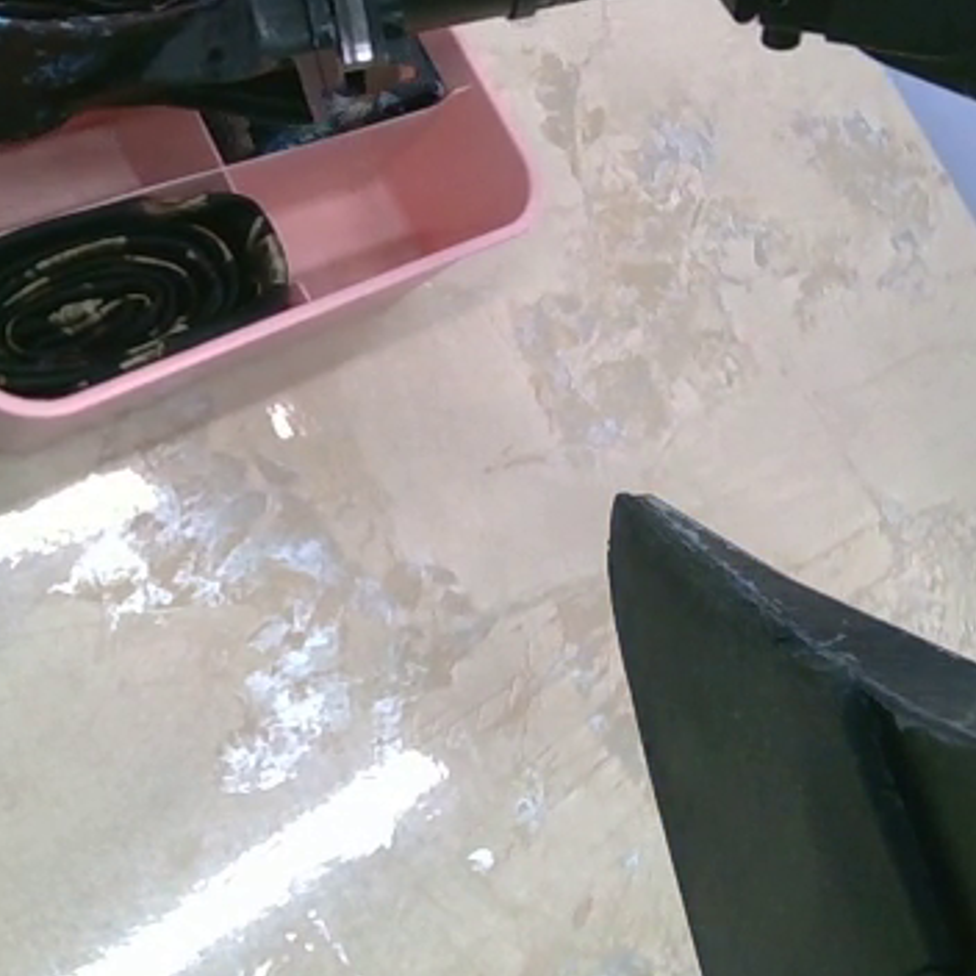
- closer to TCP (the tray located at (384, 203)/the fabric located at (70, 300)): the fabric
